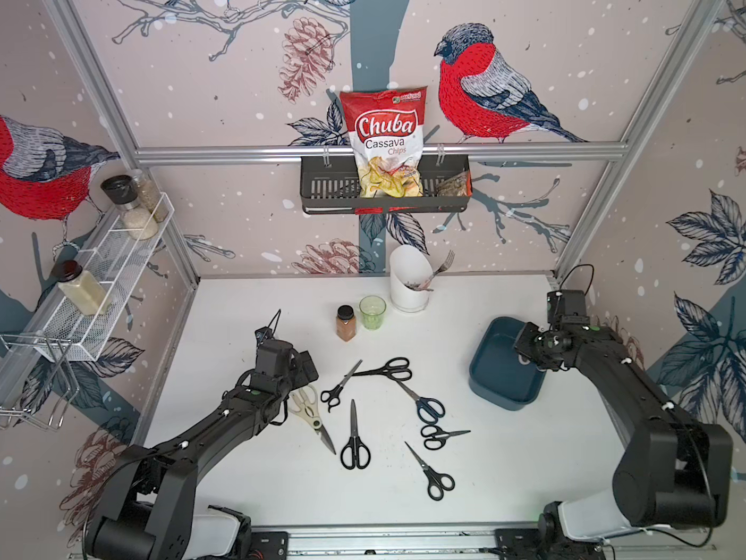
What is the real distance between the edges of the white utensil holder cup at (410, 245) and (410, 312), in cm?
19.0
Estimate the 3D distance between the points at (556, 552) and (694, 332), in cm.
51.8
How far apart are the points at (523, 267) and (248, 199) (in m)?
0.881
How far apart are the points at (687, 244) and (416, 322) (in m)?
0.628
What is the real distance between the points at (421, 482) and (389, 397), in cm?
20.9
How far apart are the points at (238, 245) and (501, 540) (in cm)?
102.1
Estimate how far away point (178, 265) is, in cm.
120.7
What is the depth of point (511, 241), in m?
1.206
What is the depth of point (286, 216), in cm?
112.0
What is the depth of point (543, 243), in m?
1.213
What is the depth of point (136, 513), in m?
0.446
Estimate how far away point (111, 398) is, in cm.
88.6
